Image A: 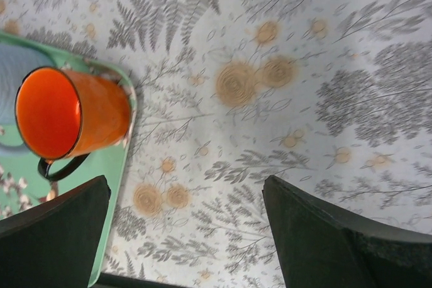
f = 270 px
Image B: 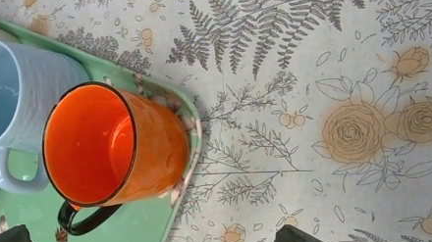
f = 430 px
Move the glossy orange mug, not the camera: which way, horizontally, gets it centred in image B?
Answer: right
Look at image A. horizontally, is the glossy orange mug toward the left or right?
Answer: left
